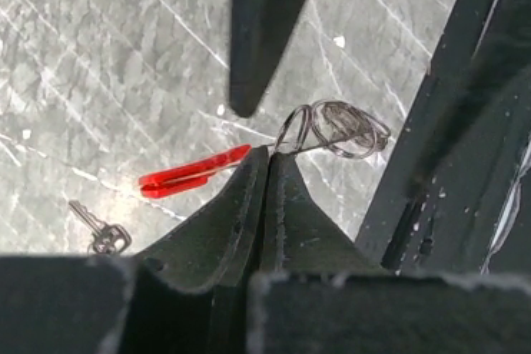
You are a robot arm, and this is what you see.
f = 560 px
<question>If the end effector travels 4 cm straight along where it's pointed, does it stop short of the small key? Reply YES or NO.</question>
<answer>YES.</answer>
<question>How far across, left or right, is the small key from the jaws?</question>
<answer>Just about 12.9 cm left.</answer>
